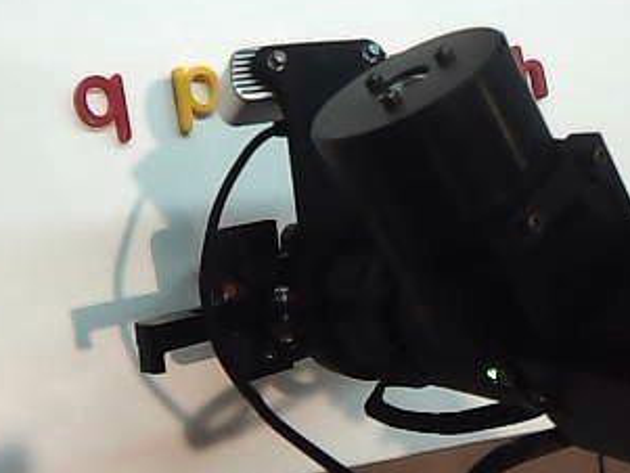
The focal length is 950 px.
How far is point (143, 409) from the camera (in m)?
0.42
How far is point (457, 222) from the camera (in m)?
0.25
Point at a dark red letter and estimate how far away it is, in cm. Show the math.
Position in the image: (103, 103)
Endpoints: (77, 114), (127, 106)
Span in pixels = √((127 - 77)² + (114 - 106)²) = 51 px
True span ≈ 2.3 cm
Depth = focal length × true span / span in pixels = 950 × 2.3 / 51 = 42.8 cm
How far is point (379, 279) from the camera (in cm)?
31.7
